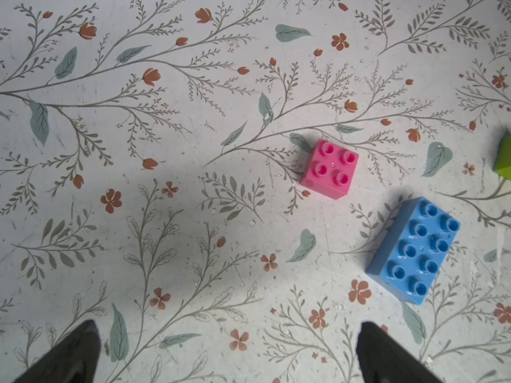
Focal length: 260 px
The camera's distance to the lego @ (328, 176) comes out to 7.3 inches.
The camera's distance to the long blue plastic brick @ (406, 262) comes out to 6.8 inches.
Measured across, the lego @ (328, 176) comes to 1.3 inches.
